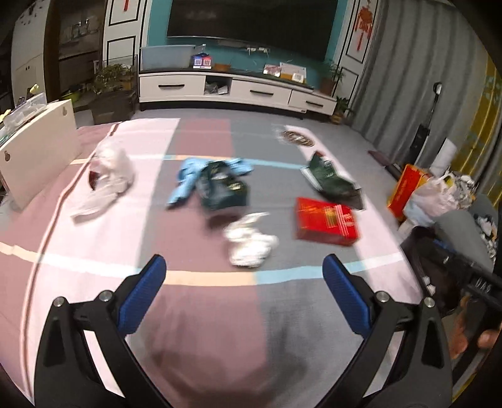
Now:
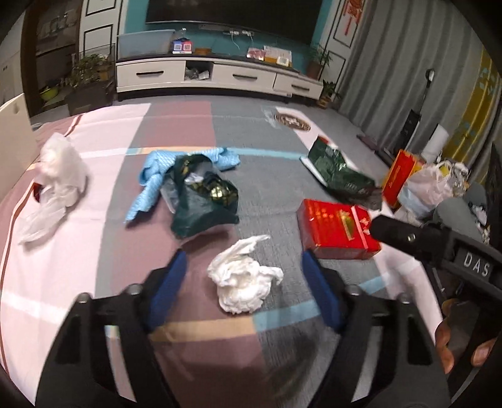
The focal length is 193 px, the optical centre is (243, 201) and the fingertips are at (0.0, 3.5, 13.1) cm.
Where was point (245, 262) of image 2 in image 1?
[250, 230]
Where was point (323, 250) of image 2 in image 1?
[309, 234]
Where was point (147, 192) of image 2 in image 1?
[185, 185]
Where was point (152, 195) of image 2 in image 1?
[188, 187]
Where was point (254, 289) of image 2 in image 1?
[256, 249]
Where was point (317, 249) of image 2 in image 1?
[304, 232]
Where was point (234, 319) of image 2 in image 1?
[240, 272]
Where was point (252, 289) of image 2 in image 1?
[254, 249]
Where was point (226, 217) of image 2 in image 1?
[240, 201]
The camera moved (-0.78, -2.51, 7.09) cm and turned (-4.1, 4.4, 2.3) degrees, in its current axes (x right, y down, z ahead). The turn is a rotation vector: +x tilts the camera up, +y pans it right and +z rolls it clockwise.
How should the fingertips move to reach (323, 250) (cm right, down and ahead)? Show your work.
In image 1: (309, 234)
Lens distortion: too large to triangulate
Depth by eye ≈ 15.9 cm
Right of the camera ≈ 7.2 cm
Down from the camera ≈ 4.4 cm
From the fingertips = (right, down, depth) − fingertips = (7.2, 4.4, 15.9) − (0.0, 3.5, 13.1) = (7.2, 0.9, 2.8) cm
If I closed now, would that point be between the fingertips? no
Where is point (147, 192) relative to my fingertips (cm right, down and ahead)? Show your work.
In image 1: (185, 185)
Lens distortion: too large to triangulate
Depth by eye ≈ 15.3 cm
Right of the camera ≈ -8.3 cm
Down from the camera ≈ -0.8 cm
From the fingertips = (right, down, depth) − fingertips = (-8.3, -0.8, 15.3) − (0.0, 3.5, 13.1) = (-8.3, -4.3, 2.2) cm
If I closed now, would that point be between the fingertips? no
